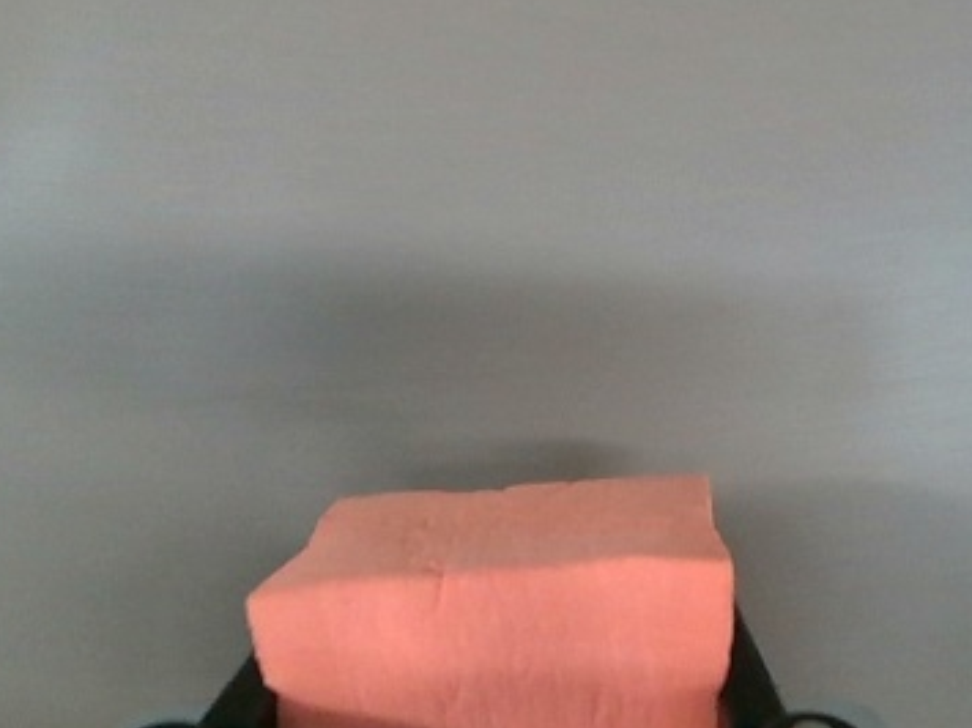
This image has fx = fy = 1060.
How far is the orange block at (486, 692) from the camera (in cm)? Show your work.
Real size ≈ 5.4 cm
Edge pixels: (275, 692), (718, 692)
Size in pixels = 718 − 275 = 443 px
Depth = focal length × real size / size in pixels = 1060 × 5.4 / 443 = 12.9 cm
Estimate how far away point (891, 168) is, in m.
0.22
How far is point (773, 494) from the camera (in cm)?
21.9
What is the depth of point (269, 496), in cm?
23.5
